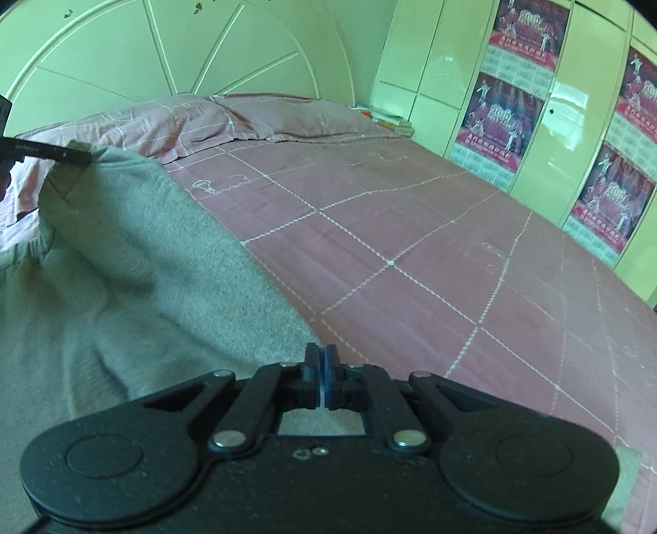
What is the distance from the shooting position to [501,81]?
1.163 meters

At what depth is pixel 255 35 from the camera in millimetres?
880

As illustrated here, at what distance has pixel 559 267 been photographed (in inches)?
24.61

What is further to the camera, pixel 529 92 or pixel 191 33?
pixel 529 92

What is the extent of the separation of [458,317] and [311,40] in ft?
4.375

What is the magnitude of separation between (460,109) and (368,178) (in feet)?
3.926

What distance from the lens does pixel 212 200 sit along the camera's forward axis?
48.6 centimetres

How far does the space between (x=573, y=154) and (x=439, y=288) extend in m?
1.452

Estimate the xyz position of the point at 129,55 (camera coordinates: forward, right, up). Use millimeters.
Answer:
(611, -591, 690)

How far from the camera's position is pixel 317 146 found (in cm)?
79.8

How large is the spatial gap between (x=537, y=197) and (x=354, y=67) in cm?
122.5

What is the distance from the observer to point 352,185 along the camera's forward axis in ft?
2.085

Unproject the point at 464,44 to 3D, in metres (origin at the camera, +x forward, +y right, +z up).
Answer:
(1.179, 0.772, 1.289)

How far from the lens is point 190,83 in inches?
33.47

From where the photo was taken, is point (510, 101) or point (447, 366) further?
point (510, 101)

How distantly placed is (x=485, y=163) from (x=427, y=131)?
392 millimetres

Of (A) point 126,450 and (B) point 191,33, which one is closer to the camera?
(A) point 126,450

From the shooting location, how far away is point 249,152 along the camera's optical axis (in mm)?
667

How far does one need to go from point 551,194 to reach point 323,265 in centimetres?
155.0

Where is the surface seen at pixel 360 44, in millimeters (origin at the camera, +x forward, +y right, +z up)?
(1303, 203, 1276)

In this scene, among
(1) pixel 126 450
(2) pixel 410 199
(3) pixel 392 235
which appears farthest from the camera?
(2) pixel 410 199

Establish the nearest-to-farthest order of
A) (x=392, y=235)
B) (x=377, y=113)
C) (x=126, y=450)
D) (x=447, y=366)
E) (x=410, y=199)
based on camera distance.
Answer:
(x=126, y=450)
(x=447, y=366)
(x=392, y=235)
(x=410, y=199)
(x=377, y=113)

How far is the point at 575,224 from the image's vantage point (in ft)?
4.015
